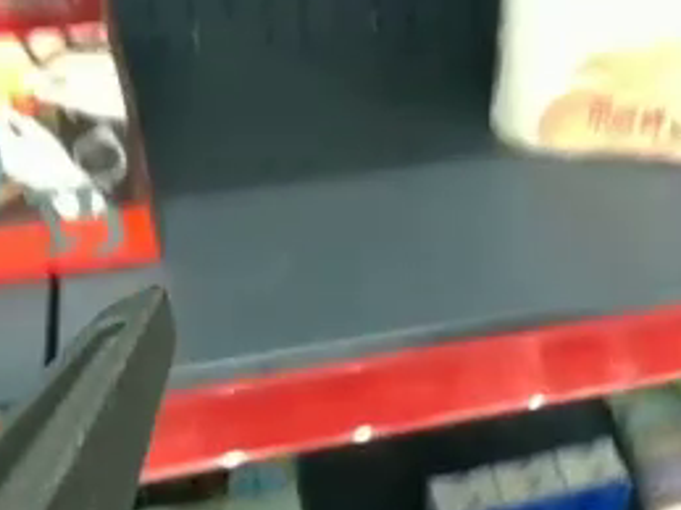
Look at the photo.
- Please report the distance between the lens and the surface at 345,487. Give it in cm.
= 81.8
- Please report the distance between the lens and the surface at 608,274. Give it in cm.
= 42.1
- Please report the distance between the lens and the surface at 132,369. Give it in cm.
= 11.9
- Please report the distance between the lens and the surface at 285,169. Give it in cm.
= 50.9
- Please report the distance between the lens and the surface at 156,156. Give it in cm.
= 52.7
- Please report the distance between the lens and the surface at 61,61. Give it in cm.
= 38.1
